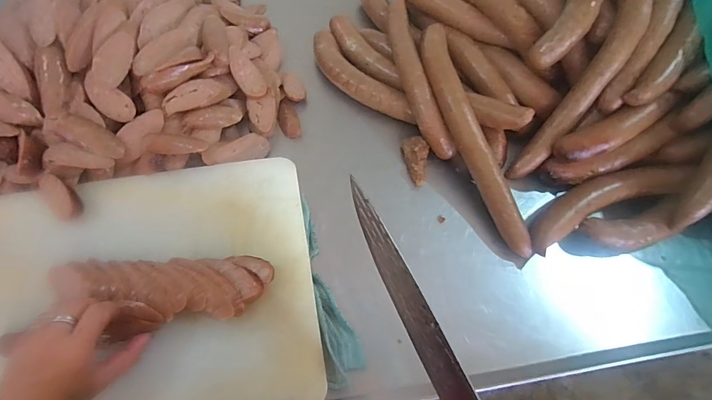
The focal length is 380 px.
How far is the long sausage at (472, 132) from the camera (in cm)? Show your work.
Endpoints: (424, 29), (519, 257)
Real span ~ 33.0 cm
Span in pixels = sqrt((519 - 424)**2 + (257 - 29)**2) = 247 px
Depth = focal length * real span / span in pixels = 380 * 33.0 / 247 = 50.8 cm
